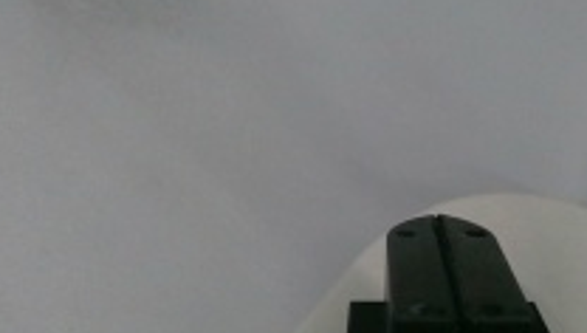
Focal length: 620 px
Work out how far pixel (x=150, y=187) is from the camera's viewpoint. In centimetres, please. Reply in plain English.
Pixel (x=150, y=187) lies at roughly 16.0 cm from the camera.

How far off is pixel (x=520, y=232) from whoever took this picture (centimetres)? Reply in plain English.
From where the picture was taken, pixel (x=520, y=232) is about 12.9 cm away.

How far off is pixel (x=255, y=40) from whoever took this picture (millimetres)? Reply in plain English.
Looking through the camera, pixel (x=255, y=40) is about 185 mm away.

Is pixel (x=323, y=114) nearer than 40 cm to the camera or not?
yes

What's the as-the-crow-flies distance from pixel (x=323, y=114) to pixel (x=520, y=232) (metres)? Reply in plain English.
The distance separating pixel (x=323, y=114) and pixel (x=520, y=232) is roughly 0.067 m.

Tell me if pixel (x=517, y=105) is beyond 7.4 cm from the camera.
yes

